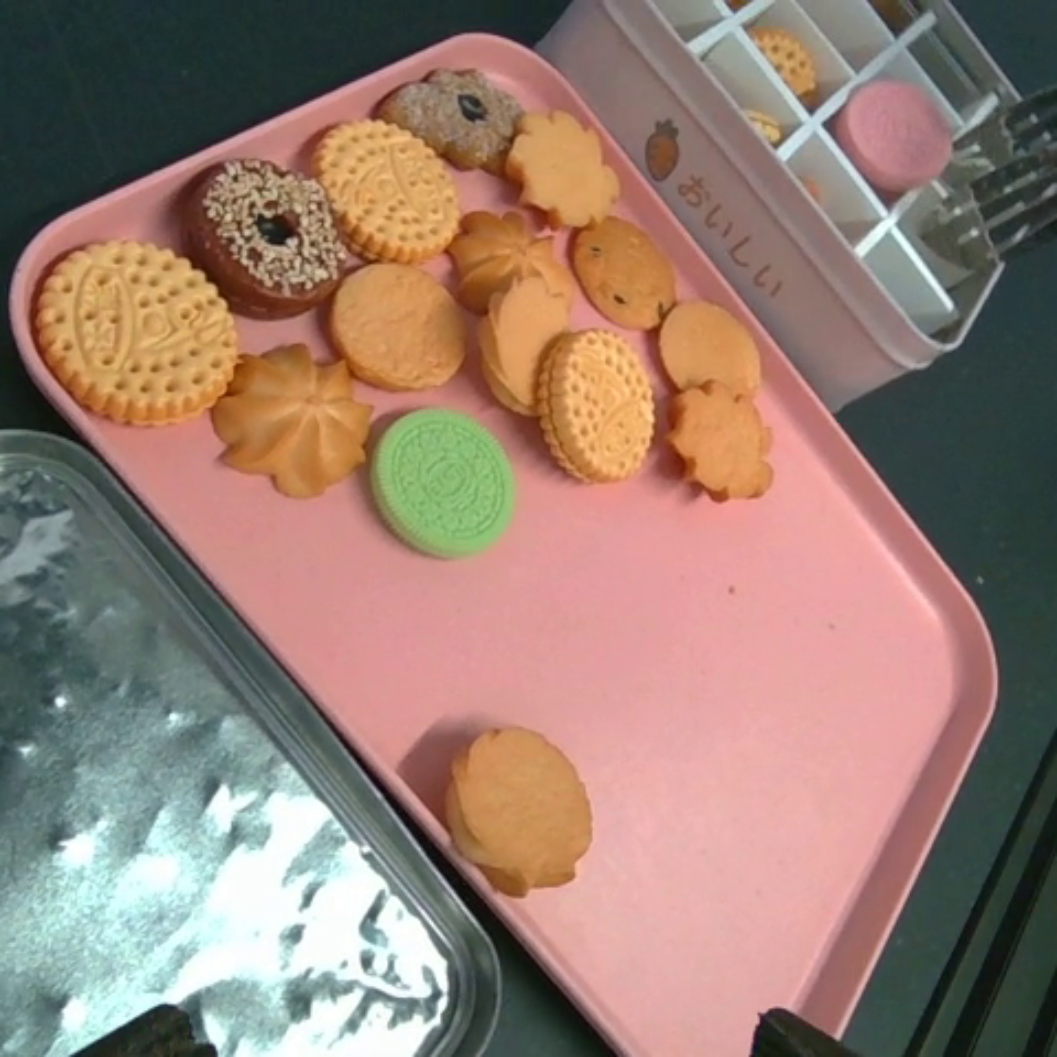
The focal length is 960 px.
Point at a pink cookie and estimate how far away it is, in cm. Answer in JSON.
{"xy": [890, 131], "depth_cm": 36.7}
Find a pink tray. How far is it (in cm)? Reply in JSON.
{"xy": [743, 648], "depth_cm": 31.0}
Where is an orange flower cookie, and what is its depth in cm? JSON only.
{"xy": [723, 434], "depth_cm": 32.1}
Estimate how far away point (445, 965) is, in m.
0.228
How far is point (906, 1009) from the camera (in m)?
0.299
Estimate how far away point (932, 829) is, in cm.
31.3
